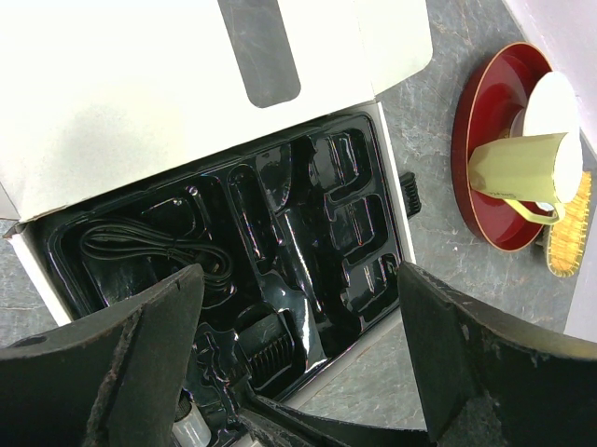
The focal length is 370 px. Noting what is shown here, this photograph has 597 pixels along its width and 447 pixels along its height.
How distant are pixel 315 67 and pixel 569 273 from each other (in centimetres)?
67.6

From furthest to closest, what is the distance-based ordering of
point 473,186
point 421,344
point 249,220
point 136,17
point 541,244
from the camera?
point 541,244, point 473,186, point 249,220, point 136,17, point 421,344

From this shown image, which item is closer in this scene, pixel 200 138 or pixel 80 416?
pixel 80 416

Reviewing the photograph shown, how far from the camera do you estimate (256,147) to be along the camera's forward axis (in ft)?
0.83

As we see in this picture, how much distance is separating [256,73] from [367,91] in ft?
0.33

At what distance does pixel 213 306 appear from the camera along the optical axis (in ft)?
0.88

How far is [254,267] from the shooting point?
267mm

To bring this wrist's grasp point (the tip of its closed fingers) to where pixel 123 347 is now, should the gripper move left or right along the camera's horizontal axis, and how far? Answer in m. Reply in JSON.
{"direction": "left", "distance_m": 0.039}

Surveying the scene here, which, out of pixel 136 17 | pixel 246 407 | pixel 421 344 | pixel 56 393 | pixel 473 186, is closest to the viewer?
pixel 56 393

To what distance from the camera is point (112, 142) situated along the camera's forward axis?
195mm

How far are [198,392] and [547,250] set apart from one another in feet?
2.00

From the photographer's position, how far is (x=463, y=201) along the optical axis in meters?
0.48

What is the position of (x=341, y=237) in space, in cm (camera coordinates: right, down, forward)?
(3.4, 1.2, 32.1)

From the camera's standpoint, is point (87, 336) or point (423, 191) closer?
point (87, 336)

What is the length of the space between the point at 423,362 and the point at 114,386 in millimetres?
88

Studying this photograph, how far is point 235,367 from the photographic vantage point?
10.49 inches

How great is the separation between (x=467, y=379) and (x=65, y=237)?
0.21m

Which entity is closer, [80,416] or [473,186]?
[80,416]

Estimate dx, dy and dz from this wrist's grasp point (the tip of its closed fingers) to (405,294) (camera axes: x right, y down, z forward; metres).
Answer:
(0.040, 0.008, -0.012)

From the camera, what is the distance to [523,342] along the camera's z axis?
70 mm

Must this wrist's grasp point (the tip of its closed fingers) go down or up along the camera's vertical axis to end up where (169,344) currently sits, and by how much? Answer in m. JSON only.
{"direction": "down", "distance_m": 0.017}

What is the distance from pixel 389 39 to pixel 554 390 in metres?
0.27

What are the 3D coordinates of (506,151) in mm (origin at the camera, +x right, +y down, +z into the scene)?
(249, -90, 443)

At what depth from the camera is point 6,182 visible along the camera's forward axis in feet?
0.56

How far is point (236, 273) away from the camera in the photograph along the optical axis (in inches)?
10.80

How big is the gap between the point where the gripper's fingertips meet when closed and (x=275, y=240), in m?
0.13

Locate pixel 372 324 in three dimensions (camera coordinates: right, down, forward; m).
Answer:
(0.065, 0.094, 0.345)
